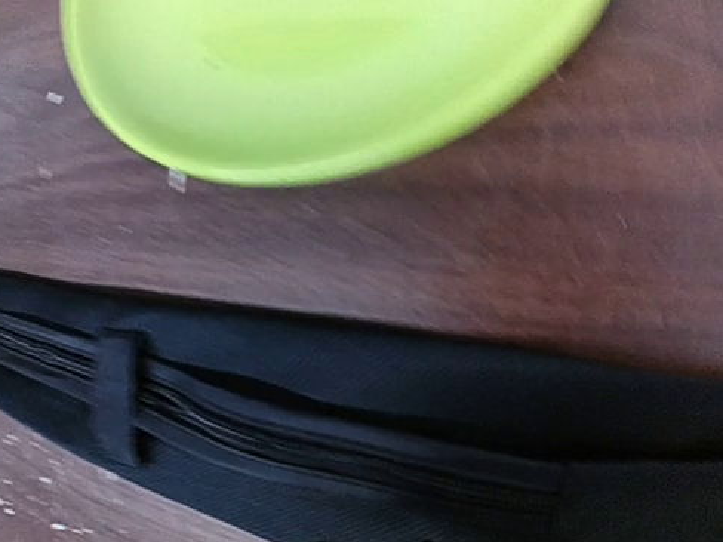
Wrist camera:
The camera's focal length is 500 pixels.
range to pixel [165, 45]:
12 cm.
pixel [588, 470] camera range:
9 cm.
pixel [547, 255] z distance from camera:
10 cm.
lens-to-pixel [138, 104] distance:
11 cm.
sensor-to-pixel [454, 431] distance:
11 cm.
